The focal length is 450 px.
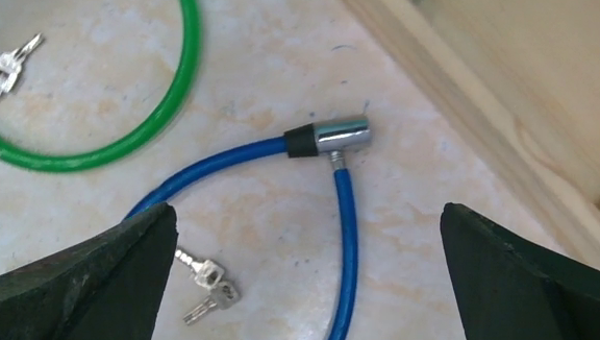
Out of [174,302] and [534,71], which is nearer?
[174,302]

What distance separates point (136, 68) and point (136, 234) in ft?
0.81

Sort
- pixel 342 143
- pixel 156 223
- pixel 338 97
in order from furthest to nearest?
pixel 338 97
pixel 342 143
pixel 156 223

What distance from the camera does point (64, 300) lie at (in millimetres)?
85

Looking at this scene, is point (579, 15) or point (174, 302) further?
point (579, 15)

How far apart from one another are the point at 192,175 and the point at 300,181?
7.7 cm

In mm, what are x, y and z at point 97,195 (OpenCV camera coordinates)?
(-143, 18, 326)

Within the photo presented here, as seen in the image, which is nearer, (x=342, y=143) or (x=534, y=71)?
(x=342, y=143)

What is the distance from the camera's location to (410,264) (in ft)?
1.09

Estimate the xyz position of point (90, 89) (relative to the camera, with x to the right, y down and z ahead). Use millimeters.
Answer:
(-152, -59, 332)

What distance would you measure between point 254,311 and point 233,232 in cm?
5.7

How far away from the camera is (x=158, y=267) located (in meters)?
0.13

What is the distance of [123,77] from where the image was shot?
0.33 m

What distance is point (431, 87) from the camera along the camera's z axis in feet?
1.05

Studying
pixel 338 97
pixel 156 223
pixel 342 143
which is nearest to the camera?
pixel 156 223

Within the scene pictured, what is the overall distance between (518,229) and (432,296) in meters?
0.08

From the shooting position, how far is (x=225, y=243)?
32.7 centimetres

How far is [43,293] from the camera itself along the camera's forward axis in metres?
0.08

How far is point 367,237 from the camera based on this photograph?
13.08 inches

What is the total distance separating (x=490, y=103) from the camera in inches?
11.46

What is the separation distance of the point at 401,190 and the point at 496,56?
131 mm

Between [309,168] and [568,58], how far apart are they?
22.7cm

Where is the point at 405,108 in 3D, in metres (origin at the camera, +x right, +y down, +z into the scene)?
(0.082, -0.047, 0.341)
